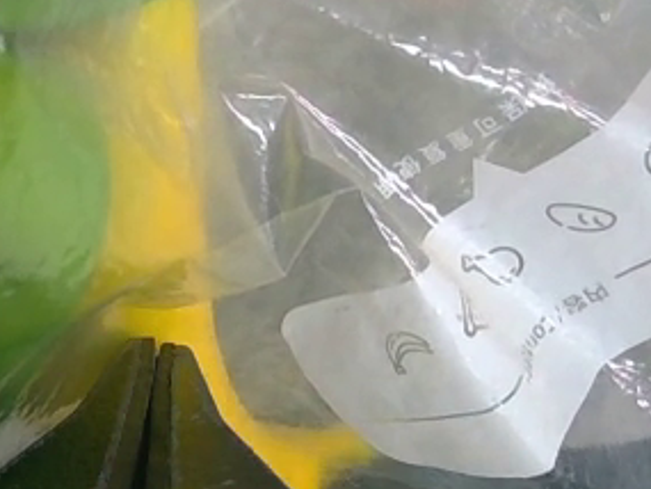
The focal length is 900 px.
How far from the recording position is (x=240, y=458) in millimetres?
94

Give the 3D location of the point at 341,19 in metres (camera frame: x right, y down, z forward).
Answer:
(0.003, -0.049, 0.199)

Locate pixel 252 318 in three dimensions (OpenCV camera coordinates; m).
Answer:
(-0.014, 0.014, 0.166)

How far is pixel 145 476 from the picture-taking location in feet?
0.301

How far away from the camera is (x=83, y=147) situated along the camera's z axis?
122 mm

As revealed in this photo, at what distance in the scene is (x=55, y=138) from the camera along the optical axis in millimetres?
117

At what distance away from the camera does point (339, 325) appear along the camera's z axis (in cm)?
17.7

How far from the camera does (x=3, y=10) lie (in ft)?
0.380

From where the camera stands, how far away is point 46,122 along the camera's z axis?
0.116 metres

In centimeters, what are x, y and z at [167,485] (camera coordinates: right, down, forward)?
(-1.5, 2.3, 8.5)

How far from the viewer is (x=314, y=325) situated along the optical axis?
174 mm

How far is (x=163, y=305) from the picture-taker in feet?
0.473
